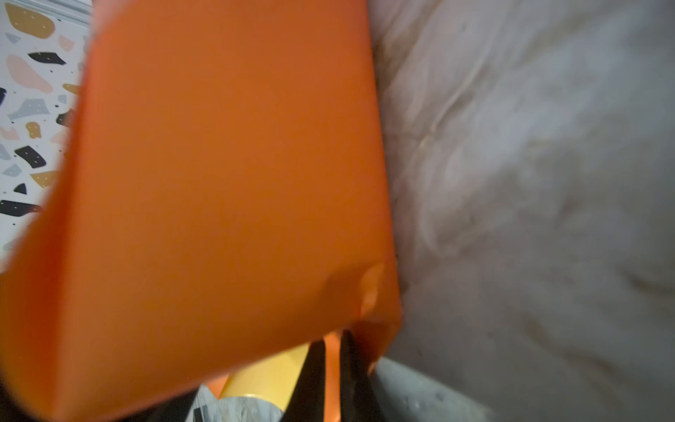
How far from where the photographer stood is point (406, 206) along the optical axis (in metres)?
0.077

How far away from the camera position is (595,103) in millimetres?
43

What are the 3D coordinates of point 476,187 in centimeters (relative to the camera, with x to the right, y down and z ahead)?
(3.6, -0.5, 6.0)

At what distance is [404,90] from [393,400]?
9.7 centimetres

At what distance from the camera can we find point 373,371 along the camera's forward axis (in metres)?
0.084

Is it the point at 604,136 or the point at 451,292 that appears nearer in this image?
the point at 604,136

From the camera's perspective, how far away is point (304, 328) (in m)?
0.056

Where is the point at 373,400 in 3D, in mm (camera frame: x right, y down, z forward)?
(11, 47, 63)

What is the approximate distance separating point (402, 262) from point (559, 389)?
0.042 metres

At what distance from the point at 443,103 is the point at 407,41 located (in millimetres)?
27

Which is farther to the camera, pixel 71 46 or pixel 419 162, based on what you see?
pixel 71 46

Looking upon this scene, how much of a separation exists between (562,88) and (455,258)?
0.041 metres

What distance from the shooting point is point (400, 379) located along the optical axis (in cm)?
7.7

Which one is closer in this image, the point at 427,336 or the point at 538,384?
the point at 538,384

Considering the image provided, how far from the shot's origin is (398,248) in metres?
0.079

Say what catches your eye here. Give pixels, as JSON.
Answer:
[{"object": "paper", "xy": [219, 164]}]

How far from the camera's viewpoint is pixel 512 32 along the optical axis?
2.14 inches

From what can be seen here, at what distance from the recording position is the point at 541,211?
1.94 inches
